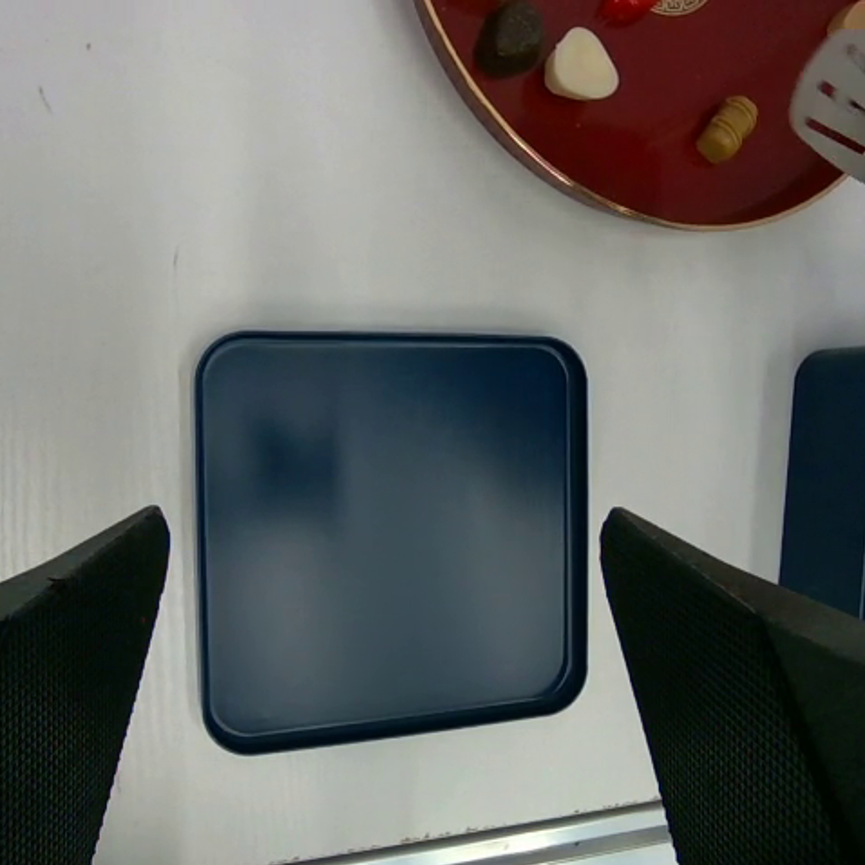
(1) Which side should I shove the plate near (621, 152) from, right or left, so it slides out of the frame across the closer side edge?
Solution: left
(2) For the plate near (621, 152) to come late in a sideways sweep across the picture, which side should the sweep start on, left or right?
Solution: left
